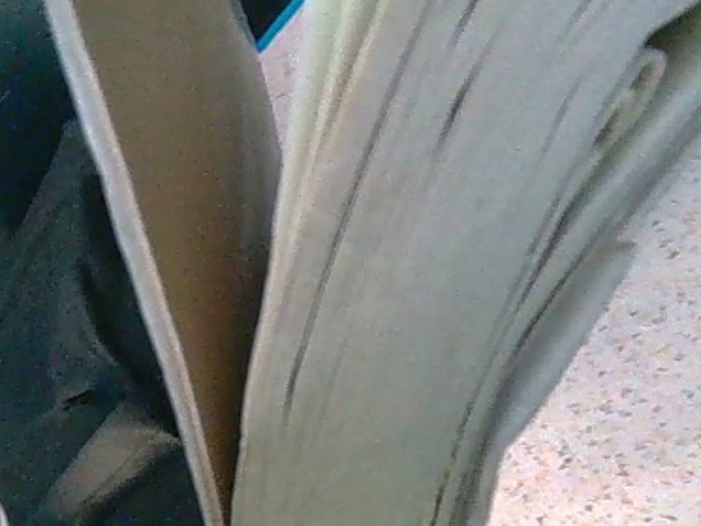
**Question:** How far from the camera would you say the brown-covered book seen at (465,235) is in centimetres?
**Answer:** 4.9cm

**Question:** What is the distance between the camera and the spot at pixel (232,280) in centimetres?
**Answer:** 6.3cm

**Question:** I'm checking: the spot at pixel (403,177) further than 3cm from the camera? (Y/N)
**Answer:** Y

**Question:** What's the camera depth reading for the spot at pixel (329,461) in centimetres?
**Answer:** 5.1cm

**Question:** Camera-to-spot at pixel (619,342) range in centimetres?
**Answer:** 29.6cm

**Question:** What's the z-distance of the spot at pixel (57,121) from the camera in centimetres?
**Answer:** 54.3cm

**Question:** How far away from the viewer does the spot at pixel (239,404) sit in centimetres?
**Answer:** 5.9cm

